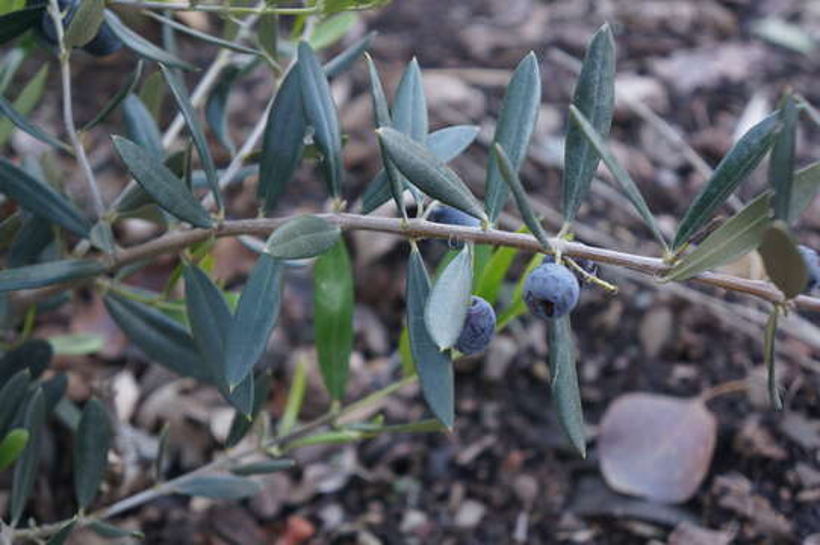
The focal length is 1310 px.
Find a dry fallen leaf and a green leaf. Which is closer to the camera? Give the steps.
Dry fallen leaf: at (657, 445), depth ≈ 44.9 cm
Green leaf: at (593, 111), depth ≈ 30.8 cm
Compare the depths: 30.8 < 44.9
Closer to the camera: green leaf
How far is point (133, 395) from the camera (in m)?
0.494
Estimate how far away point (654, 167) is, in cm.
59.7
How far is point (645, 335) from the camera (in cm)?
50.6
